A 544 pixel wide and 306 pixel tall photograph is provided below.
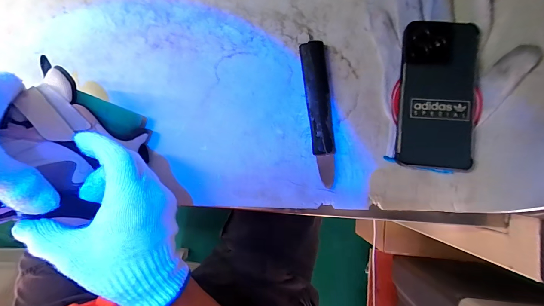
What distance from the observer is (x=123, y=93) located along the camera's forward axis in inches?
13.81

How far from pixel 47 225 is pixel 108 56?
206 millimetres

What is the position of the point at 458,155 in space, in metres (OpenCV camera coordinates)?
(0.201, 0.003, 0.315)

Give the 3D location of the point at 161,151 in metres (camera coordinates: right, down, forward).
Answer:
(-0.130, -0.001, 0.346)

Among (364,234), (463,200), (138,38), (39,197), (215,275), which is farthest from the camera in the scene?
(364,234)

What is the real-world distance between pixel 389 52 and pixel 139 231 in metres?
0.321

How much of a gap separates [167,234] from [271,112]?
0.175 metres

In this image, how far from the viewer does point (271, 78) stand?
0.350 metres

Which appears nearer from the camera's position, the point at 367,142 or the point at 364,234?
the point at 367,142

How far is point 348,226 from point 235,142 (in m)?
0.818

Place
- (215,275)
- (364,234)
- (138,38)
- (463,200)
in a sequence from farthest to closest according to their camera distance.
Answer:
(364,234) → (215,275) → (138,38) → (463,200)

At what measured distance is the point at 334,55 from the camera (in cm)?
34.9

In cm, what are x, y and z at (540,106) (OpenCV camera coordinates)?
(25.4, -4.4, 27.6)

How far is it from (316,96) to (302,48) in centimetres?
5.9

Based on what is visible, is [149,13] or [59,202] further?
[149,13]

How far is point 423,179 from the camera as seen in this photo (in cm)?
33.4

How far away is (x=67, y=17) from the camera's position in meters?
0.353

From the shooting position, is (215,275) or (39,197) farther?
(215,275)

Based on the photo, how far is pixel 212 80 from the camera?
349 mm

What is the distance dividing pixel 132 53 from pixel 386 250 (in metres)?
0.760

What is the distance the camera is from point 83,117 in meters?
0.281

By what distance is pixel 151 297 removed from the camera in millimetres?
260

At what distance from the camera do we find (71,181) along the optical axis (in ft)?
0.881
